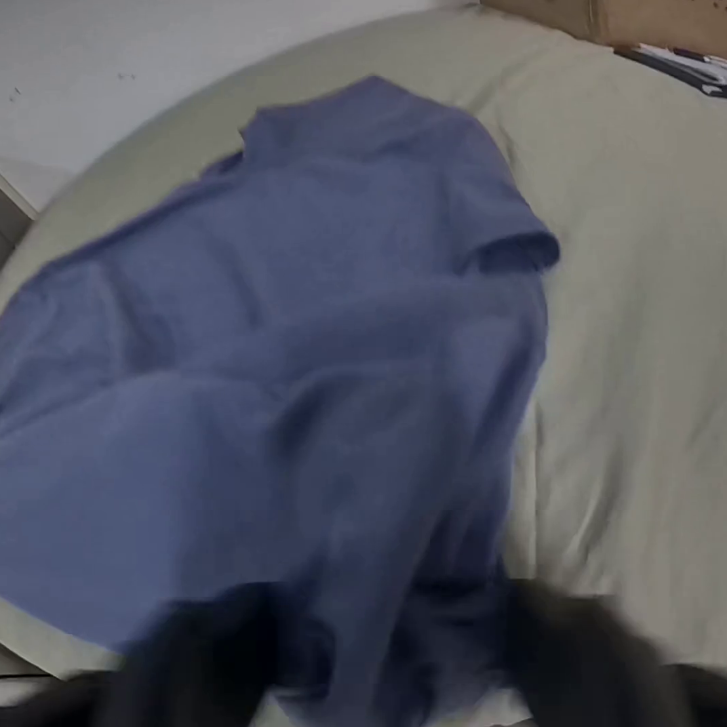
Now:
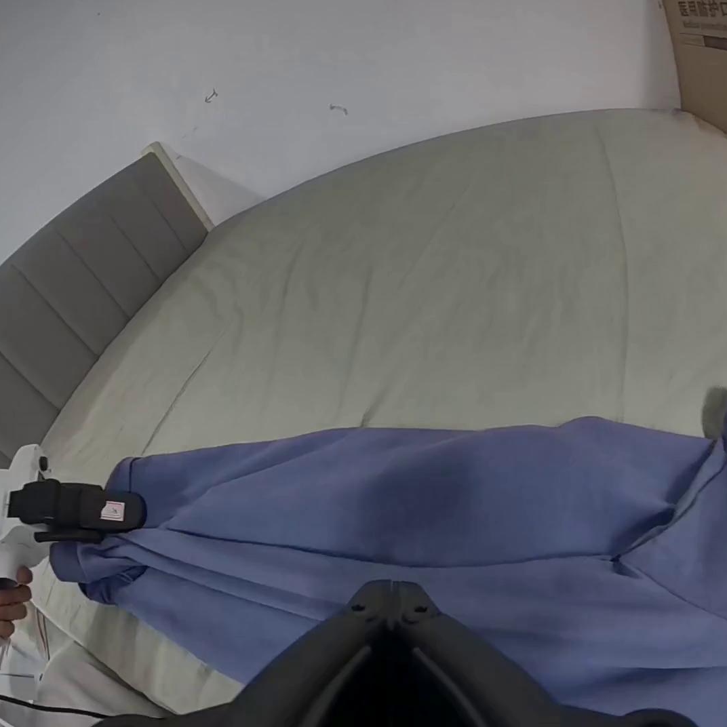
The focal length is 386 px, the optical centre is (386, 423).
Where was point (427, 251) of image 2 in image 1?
[126, 202]
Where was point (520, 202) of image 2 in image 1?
[217, 129]
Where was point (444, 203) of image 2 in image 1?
[166, 149]
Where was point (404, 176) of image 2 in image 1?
[163, 128]
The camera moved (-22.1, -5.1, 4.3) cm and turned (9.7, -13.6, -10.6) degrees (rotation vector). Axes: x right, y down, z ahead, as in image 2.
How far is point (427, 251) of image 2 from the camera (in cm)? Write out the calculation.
Match in image 1: (126, 202)
Lens distortion: too large to triangulate
Depth ≈ 41.5 cm
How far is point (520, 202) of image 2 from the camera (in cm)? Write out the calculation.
Match in image 1: (217, 129)
Lens distortion: too large to triangulate
Depth ≈ 42.2 cm
